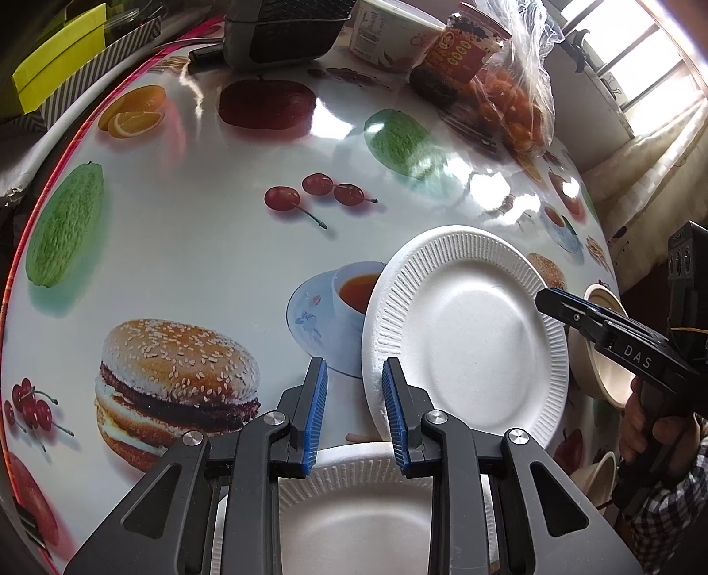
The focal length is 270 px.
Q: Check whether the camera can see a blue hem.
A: No.
